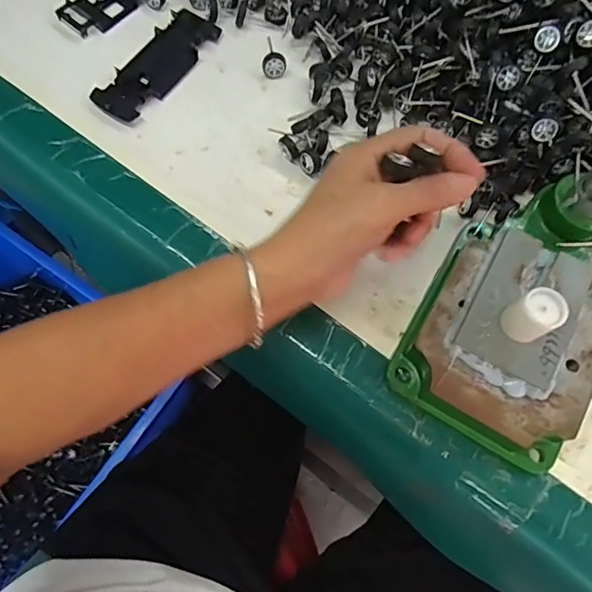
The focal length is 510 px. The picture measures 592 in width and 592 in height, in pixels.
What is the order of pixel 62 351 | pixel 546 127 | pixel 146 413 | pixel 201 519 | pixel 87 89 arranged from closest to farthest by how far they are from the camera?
pixel 62 351 < pixel 546 127 < pixel 87 89 < pixel 201 519 < pixel 146 413

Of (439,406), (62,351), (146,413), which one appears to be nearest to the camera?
(62,351)

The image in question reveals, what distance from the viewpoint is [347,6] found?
44.7cm

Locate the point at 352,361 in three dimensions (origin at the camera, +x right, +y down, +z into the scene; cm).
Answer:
(3.8, 4.6, 35.9)

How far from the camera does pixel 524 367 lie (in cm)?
32.4

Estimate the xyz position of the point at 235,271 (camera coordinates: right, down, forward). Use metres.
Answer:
(-0.034, -0.014, 0.286)

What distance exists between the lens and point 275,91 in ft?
1.43

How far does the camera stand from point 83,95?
40.9 cm

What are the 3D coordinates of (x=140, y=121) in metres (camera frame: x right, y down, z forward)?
(-0.127, -0.141, 0.409)

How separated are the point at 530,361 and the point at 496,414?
0.04 m

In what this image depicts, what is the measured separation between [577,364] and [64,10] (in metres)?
0.49

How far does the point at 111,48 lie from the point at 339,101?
20.3 cm

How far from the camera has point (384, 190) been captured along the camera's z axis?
27.9 cm

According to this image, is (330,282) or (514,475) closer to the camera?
(330,282)

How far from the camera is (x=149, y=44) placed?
1.428 ft

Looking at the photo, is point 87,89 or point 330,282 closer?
point 330,282

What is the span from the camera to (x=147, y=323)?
0.914 feet

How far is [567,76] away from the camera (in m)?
0.38

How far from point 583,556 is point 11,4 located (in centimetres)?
62.4

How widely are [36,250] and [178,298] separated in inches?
33.65

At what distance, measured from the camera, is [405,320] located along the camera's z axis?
1.218 feet

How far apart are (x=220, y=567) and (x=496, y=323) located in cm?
37.0

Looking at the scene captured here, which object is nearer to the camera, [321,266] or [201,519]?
[321,266]
